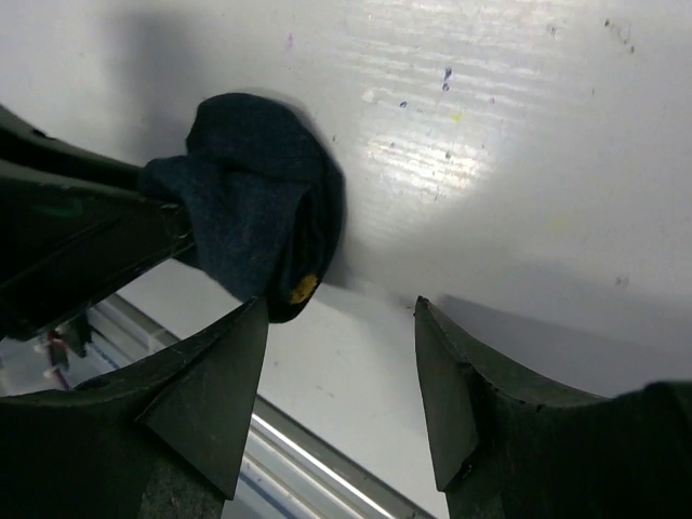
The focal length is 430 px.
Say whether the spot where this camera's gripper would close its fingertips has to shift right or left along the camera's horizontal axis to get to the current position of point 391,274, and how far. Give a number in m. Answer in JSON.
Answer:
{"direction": "right", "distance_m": 0.019}

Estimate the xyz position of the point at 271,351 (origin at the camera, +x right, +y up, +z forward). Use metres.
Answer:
(-0.043, -0.049, 0.220)

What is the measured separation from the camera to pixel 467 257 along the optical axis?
0.137m

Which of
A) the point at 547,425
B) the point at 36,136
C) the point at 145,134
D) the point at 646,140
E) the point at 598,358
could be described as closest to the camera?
the point at 547,425

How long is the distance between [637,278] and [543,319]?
2.8 centimetres

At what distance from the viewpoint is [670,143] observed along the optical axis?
97 mm

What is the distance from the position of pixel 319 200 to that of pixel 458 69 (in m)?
0.064

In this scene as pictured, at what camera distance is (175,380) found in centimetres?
7.9

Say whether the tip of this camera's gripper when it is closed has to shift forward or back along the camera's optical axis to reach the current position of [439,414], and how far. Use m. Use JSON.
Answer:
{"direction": "back", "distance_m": 0.045}

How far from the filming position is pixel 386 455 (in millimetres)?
194

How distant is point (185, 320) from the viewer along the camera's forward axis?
265 millimetres

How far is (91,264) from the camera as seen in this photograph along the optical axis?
168 mm

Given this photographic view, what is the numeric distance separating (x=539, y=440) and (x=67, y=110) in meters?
0.318

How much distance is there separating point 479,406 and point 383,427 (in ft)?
0.420

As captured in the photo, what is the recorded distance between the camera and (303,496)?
24.5cm

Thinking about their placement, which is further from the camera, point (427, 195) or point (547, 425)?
point (427, 195)

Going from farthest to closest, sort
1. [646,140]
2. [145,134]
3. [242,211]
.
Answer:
1. [145,134]
2. [242,211]
3. [646,140]

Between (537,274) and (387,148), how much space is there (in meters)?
0.062

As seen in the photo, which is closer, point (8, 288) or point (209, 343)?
point (209, 343)

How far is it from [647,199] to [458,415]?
0.232 feet

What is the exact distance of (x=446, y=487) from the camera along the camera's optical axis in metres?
0.097

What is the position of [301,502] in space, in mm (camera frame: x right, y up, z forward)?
(-32, -144, 248)

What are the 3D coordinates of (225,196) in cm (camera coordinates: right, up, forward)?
(-4.9, 2.3, 15.9)

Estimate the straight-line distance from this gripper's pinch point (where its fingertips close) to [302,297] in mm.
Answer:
22

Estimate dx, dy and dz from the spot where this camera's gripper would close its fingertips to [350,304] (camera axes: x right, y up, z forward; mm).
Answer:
(4, -1, 26)

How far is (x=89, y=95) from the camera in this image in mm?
244

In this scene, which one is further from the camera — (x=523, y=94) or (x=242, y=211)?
(x=242, y=211)
